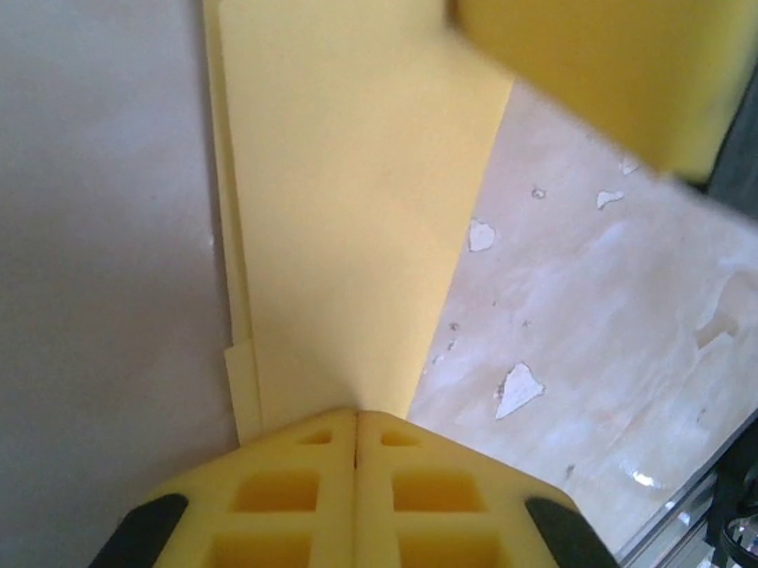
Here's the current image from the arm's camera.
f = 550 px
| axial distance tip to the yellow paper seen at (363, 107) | 0.7 centimetres. |
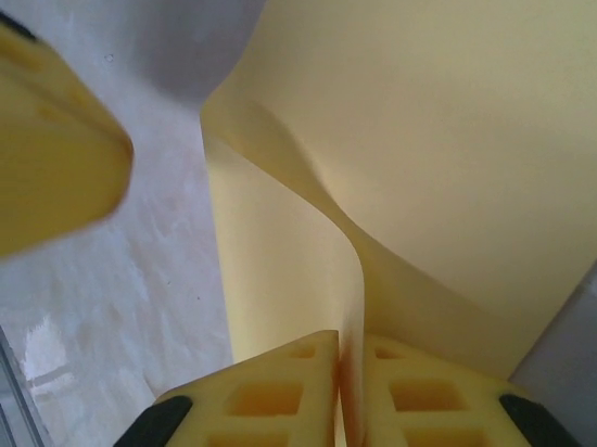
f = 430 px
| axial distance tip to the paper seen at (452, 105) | 1.4 centimetres. |
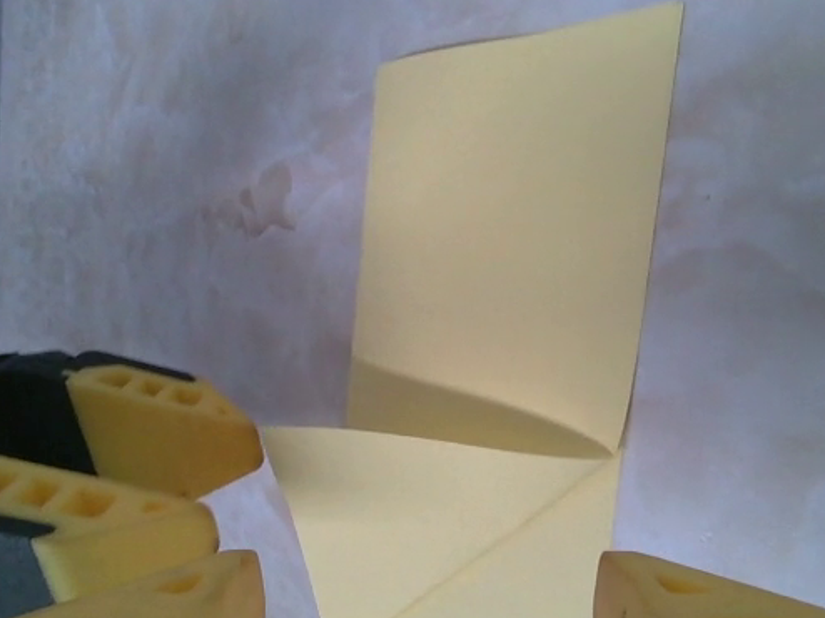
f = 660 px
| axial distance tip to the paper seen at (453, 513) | 7.0 centimetres. |
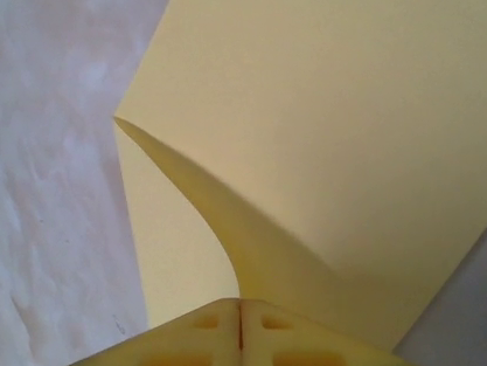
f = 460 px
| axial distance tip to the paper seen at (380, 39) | 2.9 centimetres. |
